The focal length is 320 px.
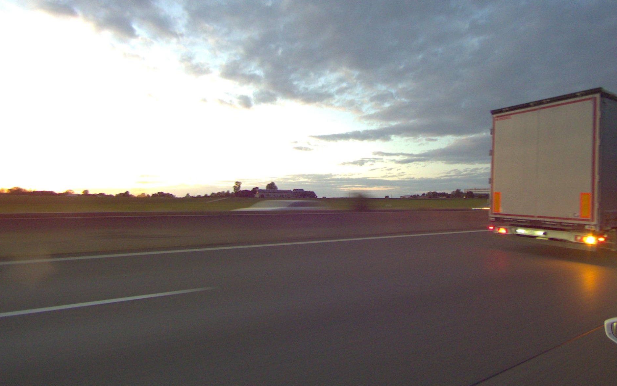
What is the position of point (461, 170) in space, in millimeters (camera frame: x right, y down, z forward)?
(4156, -595, 8767)

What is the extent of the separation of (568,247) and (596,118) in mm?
2940

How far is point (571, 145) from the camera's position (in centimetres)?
679

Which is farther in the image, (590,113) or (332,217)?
(332,217)

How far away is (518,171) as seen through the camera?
757 cm

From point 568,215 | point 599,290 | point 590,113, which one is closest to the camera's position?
point 599,290

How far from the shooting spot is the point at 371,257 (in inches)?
306

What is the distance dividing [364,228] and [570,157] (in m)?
6.75

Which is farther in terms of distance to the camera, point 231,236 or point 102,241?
point 231,236

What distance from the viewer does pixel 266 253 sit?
8073 mm

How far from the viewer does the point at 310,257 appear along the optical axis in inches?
304

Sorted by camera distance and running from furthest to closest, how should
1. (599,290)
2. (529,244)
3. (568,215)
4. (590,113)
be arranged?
(529,244)
(590,113)
(568,215)
(599,290)

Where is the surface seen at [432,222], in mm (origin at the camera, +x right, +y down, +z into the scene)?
(5511, 1274, 14328)

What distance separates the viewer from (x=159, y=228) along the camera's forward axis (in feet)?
28.7

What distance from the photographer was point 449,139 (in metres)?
8.95

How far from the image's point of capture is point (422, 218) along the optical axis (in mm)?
14032

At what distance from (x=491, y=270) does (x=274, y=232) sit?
6177 mm

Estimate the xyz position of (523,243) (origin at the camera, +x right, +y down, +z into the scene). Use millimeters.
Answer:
(6859, 1561, 10307)

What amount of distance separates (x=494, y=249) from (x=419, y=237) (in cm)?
272

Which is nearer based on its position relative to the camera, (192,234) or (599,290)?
(599,290)

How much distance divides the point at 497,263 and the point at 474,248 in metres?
1.97

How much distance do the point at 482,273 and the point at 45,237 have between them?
9627 millimetres

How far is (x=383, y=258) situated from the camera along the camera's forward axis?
766 cm
